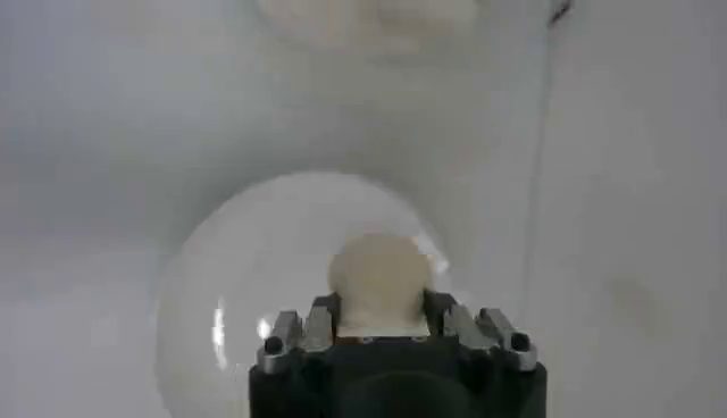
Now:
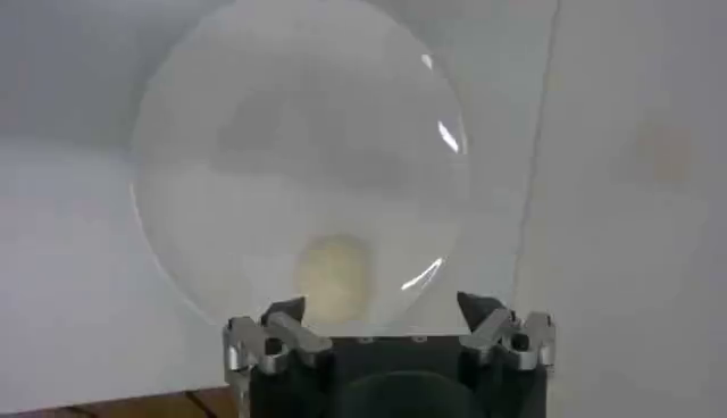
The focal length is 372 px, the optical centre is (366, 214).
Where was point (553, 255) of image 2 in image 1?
[557, 380]
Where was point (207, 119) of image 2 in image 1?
[224, 277]
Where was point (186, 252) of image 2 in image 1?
[202, 396]
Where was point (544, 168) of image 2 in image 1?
[544, 289]
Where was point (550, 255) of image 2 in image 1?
[554, 379]
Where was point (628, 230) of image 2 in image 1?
[625, 370]
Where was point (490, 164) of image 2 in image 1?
[489, 288]
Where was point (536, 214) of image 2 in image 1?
[539, 334]
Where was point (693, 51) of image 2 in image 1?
[667, 205]
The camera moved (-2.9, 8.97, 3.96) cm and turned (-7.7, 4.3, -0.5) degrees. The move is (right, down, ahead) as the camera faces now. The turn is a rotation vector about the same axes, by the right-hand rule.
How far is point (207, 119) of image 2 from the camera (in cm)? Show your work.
In image 1: (224, 277)
Lens distortion: small
Corrected for the turn = (224, 277) rotated by (7.7, -4.3, 0.5) degrees = (193, 226)
Parallax in y = 226 - 119 = 107 px
Pixels from centre = 226 - 214 = 12 px
Depth = (focal length * move down - pixels from centre * move ahead) / parallax = (372 * 8.97 - 12 * 3.96) / 107 = (3336.84 - 47.52) / 107 = 3289.32 / 107 = 30.7 cm
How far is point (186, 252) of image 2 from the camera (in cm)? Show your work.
In image 1: (202, 396)
Lens distortion: small
Corrected for the turn = (202, 396) rotated by (7.7, -4.3, 0.5) degrees = (176, 341)
Parallax in y = 341 - 252 = 89 px
Pixels from centre = 341 - 214 = 127 px
Depth = (focal length * move down - pixels from centre * move ahead) / parallax = (372 * 8.97 - 127 * 3.96) / 89 = (3336.84 - 502.92) / 89 = 2833.92 / 89 = 31.8 cm
